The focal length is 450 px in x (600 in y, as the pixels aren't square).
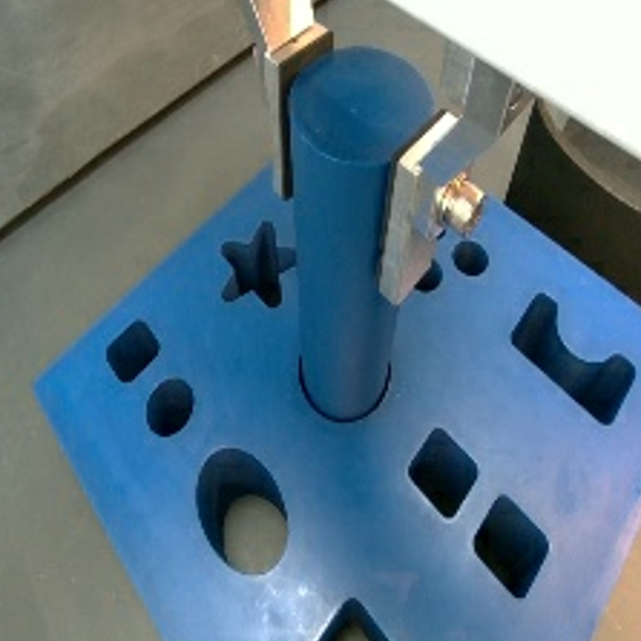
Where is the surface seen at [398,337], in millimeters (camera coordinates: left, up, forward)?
(-37, -6, 217)

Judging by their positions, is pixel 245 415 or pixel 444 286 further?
pixel 444 286

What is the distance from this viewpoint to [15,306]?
0.296 meters

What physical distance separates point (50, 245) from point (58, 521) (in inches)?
6.09

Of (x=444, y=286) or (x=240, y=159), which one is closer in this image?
(x=444, y=286)

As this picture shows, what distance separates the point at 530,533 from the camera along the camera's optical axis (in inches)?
7.21

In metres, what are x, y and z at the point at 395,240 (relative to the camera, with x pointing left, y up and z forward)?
(-0.021, 0.017, 0.124)

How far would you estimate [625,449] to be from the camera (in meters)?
0.189

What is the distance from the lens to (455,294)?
0.225m

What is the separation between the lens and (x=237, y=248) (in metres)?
0.251

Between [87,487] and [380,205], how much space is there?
15.6 cm

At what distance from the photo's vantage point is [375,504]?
184mm

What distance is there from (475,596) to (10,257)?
0.333 metres

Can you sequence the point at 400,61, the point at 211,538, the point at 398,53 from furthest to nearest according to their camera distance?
the point at 398,53, the point at 211,538, the point at 400,61

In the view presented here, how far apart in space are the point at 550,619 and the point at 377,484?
0.071 m

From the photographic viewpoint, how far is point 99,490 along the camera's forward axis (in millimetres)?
191

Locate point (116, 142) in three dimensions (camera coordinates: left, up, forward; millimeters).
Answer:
(161, 106, 352)

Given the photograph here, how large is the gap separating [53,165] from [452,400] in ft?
1.015

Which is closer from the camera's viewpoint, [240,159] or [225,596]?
[225,596]

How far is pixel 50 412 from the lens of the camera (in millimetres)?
209

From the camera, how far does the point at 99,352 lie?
0.725ft

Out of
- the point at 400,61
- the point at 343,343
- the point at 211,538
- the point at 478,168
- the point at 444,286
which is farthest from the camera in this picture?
the point at 478,168

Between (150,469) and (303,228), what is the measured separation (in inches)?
4.42
